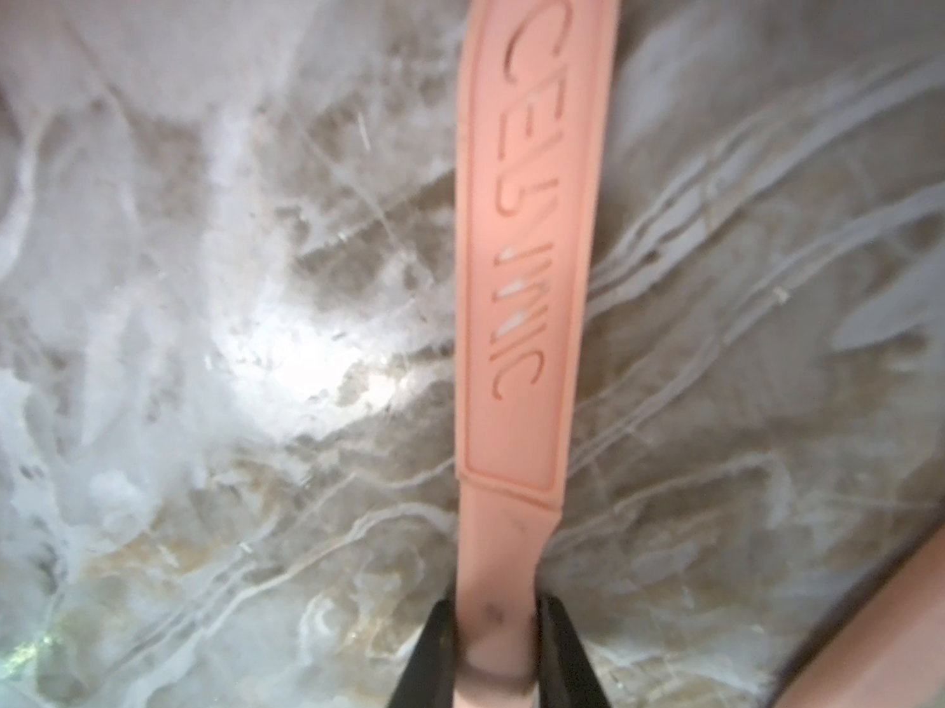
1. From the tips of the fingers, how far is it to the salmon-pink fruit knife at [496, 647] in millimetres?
About 15mm from the salmon-pink fruit knife at [496, 647].
